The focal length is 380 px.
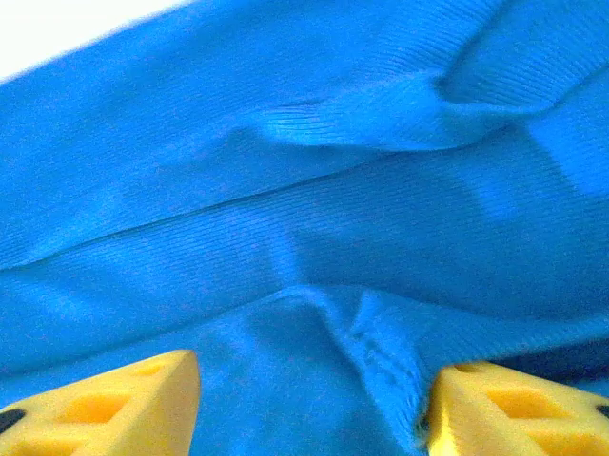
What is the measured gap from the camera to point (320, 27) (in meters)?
0.118

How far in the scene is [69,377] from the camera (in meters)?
0.138

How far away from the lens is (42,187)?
0.140 metres

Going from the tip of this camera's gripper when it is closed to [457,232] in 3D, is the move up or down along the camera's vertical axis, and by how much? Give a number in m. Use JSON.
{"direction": "up", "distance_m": 0.034}

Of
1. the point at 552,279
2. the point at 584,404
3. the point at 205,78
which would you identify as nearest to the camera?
the point at 584,404

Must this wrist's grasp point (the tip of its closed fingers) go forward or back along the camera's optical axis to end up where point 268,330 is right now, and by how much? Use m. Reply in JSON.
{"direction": "forward", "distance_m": 0.028}

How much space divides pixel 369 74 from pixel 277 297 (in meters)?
0.076

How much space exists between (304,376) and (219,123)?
8.7 centimetres

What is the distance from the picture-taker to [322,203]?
11.9 centimetres

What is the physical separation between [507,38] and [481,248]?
2.37 inches

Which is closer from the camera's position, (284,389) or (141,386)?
(141,386)

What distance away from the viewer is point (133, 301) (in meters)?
0.132

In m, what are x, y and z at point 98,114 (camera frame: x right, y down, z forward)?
(-0.074, -0.042, 0.136)

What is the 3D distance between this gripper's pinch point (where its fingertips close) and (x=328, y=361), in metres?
0.026

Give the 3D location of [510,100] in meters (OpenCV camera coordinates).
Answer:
(0.058, -0.036, 0.102)

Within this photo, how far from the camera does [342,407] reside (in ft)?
0.377

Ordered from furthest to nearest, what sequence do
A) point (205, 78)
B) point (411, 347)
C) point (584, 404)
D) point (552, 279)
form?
1. point (205, 78)
2. point (552, 279)
3. point (411, 347)
4. point (584, 404)

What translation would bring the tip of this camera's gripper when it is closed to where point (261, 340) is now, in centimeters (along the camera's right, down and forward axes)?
(-1.4, 0.1, 2.8)

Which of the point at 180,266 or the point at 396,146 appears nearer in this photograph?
the point at 396,146

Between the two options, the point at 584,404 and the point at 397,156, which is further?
the point at 397,156

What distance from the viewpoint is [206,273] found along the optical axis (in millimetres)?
125

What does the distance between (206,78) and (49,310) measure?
0.104 m

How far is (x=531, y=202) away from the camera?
0.106 m

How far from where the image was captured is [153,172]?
12.9 centimetres

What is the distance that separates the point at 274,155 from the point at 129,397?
0.260 ft

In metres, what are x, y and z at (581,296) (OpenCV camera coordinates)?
(0.079, 0.019, 0.104)
